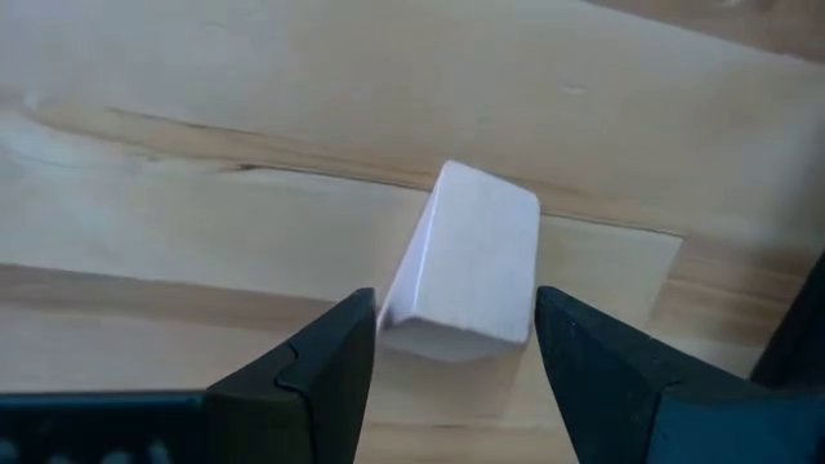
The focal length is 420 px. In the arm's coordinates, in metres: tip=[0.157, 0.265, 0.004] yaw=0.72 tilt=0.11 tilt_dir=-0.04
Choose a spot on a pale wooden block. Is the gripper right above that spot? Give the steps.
Pale wooden block: at (467, 258)
Spot straight below the gripper: (459, 304)
Gap right in the image ≈ 0.000 m
Gap up in the image ≈ 0.016 m
Image right, in the arm's axes = (cos(yaw), sin(yaw)) = (cos(0.72), sin(0.72)) = (0.752, 0.659)
Image up, in the arm's axes = (-sin(yaw), cos(yaw)) = (-0.659, 0.752)
Move = gap right × image right + gap up × image up = 0.000 × (0.752, 0.659) + 0.016 × (-0.659, 0.752) = (-0.011, 0.012) m
Goal = tip + move = (0.157, 0.265) + (-0.011, 0.012) = (0.146, 0.277) m
Length of the move = √((-0.011)² + 0.012²) = 0.016 m
Lined up (within 0.02 m)? 0.016 < 0.02, so yes
